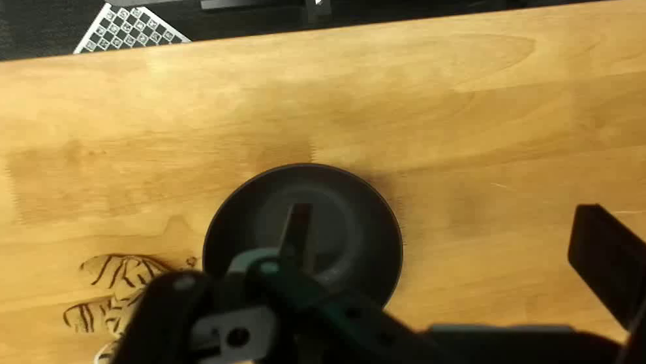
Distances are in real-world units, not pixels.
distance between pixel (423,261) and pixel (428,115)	15.1 centimeters
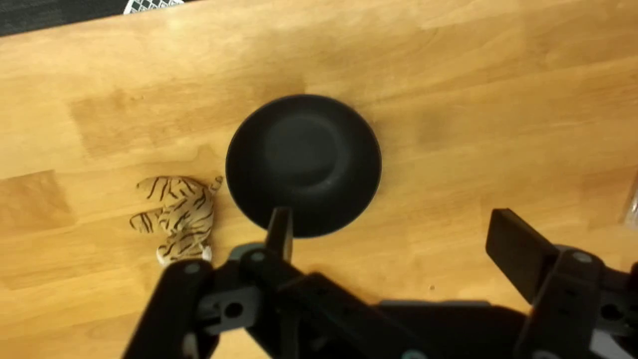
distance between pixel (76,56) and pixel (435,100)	41.4 centimeters
